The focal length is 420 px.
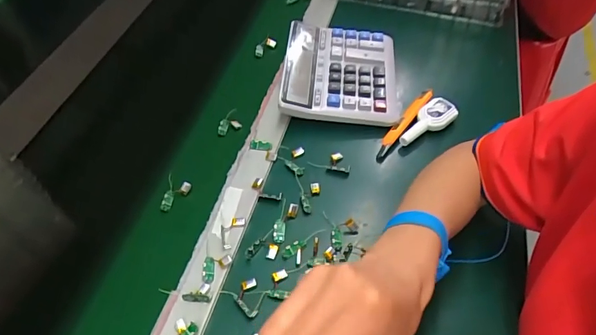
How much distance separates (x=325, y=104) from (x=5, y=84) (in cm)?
107.6

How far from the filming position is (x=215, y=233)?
18.59 inches

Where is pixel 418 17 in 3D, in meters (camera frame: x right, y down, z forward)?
(0.200, -0.246, 0.711)

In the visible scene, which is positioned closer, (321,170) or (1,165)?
(1,165)

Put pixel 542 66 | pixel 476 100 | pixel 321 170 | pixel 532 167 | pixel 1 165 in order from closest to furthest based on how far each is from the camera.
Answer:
pixel 532 167
pixel 1 165
pixel 321 170
pixel 476 100
pixel 542 66

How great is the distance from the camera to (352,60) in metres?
0.60

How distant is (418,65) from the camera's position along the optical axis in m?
0.70

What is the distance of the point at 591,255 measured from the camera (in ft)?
0.87

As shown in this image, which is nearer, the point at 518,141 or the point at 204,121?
the point at 518,141

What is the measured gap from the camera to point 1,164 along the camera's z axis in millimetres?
391

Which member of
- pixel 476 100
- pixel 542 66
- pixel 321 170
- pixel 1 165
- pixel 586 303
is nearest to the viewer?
pixel 586 303

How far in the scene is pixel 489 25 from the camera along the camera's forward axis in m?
0.69

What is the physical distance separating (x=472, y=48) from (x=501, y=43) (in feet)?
0.15

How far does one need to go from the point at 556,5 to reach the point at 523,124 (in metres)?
0.77

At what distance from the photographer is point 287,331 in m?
0.22

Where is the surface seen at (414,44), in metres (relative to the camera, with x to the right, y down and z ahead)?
(0.190, -0.199, 0.701)

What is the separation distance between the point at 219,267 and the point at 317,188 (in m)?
0.14

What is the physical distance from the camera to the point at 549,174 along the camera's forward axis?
1.071ft

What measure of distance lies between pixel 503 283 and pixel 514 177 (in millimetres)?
144

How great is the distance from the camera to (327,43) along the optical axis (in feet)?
2.06

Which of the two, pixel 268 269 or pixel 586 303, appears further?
pixel 268 269

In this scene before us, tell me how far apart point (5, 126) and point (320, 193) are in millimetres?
1069

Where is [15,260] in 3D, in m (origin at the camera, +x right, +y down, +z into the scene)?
(-0.290, 0.096, 0.437)
